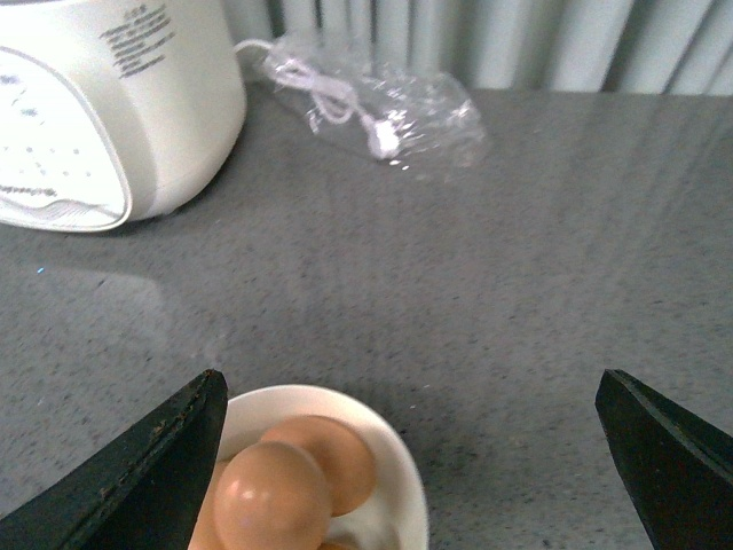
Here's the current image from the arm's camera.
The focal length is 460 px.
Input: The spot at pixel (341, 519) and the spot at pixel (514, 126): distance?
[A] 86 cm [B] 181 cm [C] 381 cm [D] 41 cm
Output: D
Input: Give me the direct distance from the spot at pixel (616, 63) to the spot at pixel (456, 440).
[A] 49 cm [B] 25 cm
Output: A
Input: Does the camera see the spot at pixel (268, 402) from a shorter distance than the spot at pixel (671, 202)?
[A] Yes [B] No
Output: A
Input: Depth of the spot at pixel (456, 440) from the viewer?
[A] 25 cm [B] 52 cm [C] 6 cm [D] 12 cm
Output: A
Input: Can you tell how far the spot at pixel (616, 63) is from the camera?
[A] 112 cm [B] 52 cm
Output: B
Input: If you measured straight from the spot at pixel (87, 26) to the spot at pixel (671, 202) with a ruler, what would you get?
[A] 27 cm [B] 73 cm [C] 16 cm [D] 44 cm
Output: D
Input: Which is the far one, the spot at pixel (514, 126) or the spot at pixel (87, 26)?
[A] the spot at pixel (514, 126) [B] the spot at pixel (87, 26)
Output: A
